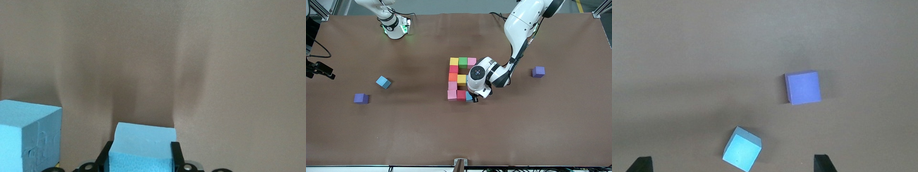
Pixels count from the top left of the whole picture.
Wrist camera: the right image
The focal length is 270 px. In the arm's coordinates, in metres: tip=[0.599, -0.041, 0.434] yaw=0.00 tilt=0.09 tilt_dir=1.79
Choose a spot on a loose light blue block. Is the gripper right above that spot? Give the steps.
Loose light blue block: pixel (741, 150)
Where the gripper would land: (748, 82)
Offset right in the image ≈ -0.017 m
Offset up in the image ≈ -0.131 m
Image right, in the arm's axes = (cos(yaw), sin(yaw)) = (cos(0.00), sin(0.00)) = (1.000, 0.000)
Image up, in the arm's axes = (-sin(yaw), cos(yaw)) = (0.000, 1.000)
Move = offset right × image right + offset up × image up = -0.017 × (1.000, 0.000) + (-0.131) × (0.000, 1.000) = (-0.017, -0.131) m
Goal = tip + move = (0.599, -0.041) + (-0.017, -0.131) = (0.582, -0.172) m
Distance to move = √((-0.017)² + (-0.131)²) = 0.132 m
Lined up (within 0.02 m)? 0.132 ≥ 0.02, so no
